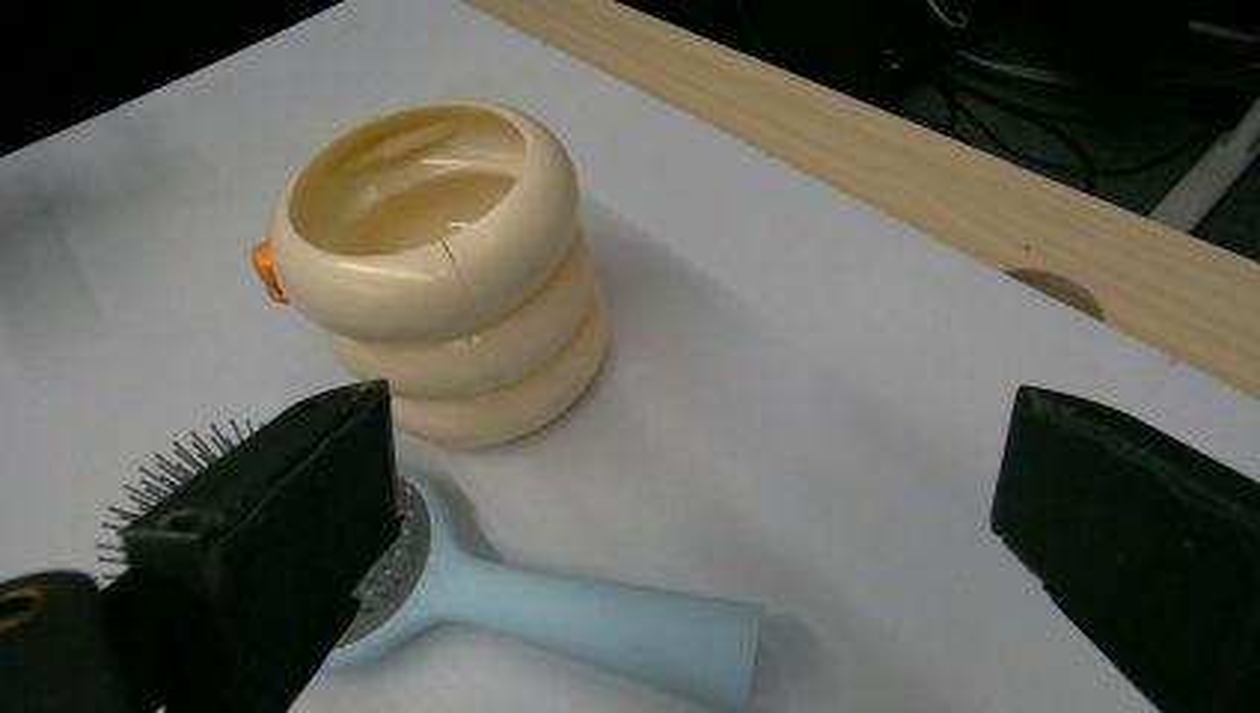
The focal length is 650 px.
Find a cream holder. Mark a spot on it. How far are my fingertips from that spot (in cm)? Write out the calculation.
Where the fingertips would meet: pixel (680, 394), depth: about 11.2 cm
Cream holder: pixel (426, 251), depth: about 18.3 cm
Ahead = object depth - fingertip depth = 18.3 - 11.2 = 7.1 cm
Right of the fingertips: about -6.6 cm
Down from the fingertips: about -3.6 cm
Distance = sqrt(ahead^2 + right^2 + down^2) = sqrt(7.1^2 + (-6.6)^2 + (-3.6)^2) = 10.3 cm
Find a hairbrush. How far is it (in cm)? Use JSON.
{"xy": [670, 640], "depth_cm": 18.3}
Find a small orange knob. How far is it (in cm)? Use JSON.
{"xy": [265, 265], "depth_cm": 20.0}
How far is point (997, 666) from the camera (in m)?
0.193
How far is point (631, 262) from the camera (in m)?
0.311
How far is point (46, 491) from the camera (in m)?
0.273
